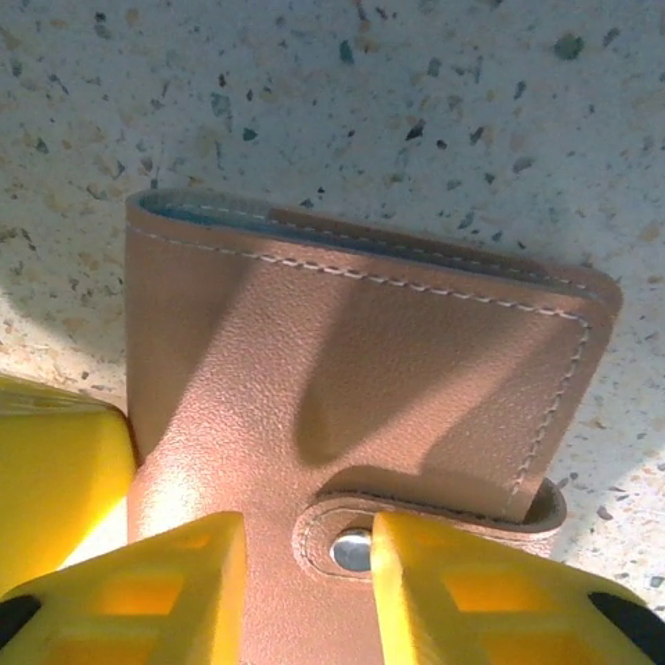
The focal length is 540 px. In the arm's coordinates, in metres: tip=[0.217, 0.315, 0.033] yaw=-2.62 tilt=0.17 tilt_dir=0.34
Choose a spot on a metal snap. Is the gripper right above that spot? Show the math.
Metal snap: pixel (351, 550)
Where the gripper would land: (312, 523)
Gap right in the image ≈ 0.008 m
Gap up in the image ≈ -0.004 m
Image right, in the arm's axes = (cos(yaw), sin(yaw)) = (cos(-2.62), sin(-2.62)) = (-0.867, -0.498)
Image up, in the arm's axes = (-sin(yaw), cos(yaw)) = (0.498, -0.867)
Move = gap right × image right + gap up × image up = 0.008 × (-0.867, -0.498) + (-0.004) × (0.498, -0.867) = (-0.009, -0.001) m
Goal = tip + move = (0.217, 0.315) + (-0.009, -0.001) = (0.208, 0.314) m
Distance to move = √((-0.009)² + (-0.001)²) = 0.009 m
Lined up (within 0.02 m)? 0.009 < 0.02, so yes
